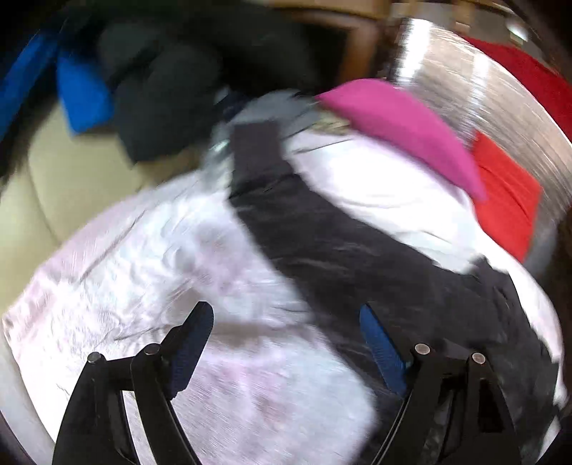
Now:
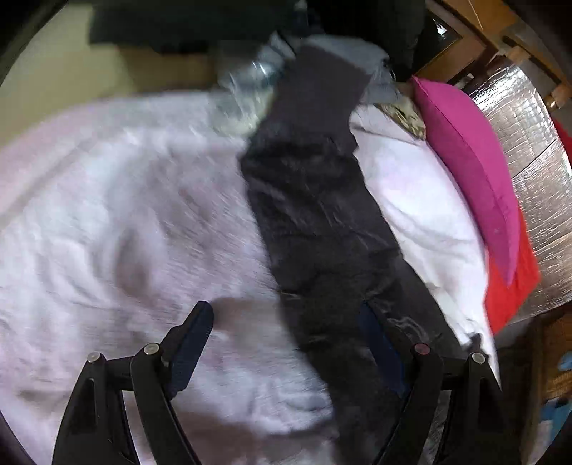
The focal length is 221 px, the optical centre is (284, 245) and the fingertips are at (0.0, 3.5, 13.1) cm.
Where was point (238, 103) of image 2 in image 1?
[216, 171]
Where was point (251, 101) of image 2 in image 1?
[222, 167]
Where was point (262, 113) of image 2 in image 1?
[230, 173]
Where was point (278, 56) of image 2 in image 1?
[225, 134]
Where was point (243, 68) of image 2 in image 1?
[211, 149]
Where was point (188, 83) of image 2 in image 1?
[183, 170]
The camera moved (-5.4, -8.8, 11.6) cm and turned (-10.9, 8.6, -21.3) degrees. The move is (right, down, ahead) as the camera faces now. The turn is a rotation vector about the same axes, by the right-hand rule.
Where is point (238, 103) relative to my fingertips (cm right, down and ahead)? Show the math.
Match in image 1: (216, 171)
Lens distortion: too large to triangulate
Estimated depth ≈ 20.5 cm
Right of the camera ≈ -5.1 cm
Down from the camera ≈ -15.7 cm
Offset = (right, down, depth) - fingertips = (-5.1, -15.7, 20.5) - (0.0, 3.5, 13.1) = (-5.1, -19.2, 7.4) cm
Would the fingertips close on that exact spot? no
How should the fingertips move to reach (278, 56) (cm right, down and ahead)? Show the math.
Match in image 1: (225, 134)
Lens distortion: significant, but it mostly cancels in the depth
Without the rotation = (225, 134) rotated by (10.9, -8.6, 21.3) degrees = (240, 45)
Parallax in x = 240 - 278 = -38 px
Pixels from centre = 240 - 284 = -44 px
Depth = (focal length × move right - pixels from centre × move ahead) / parallax = (221 × (-5.4) - (-44) × 11.6) / (-38) = (-1193.4 - (-510.4)) / (-38) = -683 / (-38) = 18.0 cm
Right of the camera ≈ -0.7 cm
Down from the camera ≈ -21.3 cm
Offset = (right, down, depth) - fingertips = (-0.7, -21.3, 18.0) - (0.0, 3.5, 13.1) = (-0.7, -24.8, 4.9) cm
Would the fingertips close on that exact spot? no
